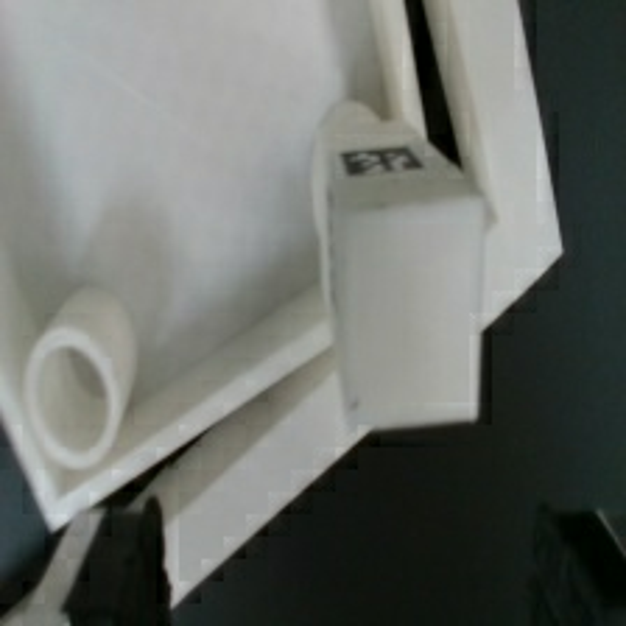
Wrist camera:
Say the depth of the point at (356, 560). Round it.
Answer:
0.23m
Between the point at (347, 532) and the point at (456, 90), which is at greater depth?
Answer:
the point at (347, 532)
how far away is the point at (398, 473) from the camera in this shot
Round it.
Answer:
0.22m
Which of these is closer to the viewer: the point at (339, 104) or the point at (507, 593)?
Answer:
the point at (339, 104)
